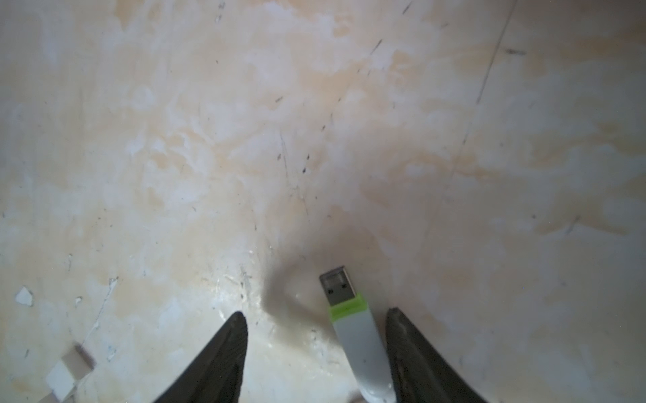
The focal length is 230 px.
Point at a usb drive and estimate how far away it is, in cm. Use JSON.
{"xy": [351, 315], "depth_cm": 9.4}
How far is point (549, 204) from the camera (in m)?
0.08
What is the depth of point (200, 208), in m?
0.11
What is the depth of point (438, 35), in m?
0.09
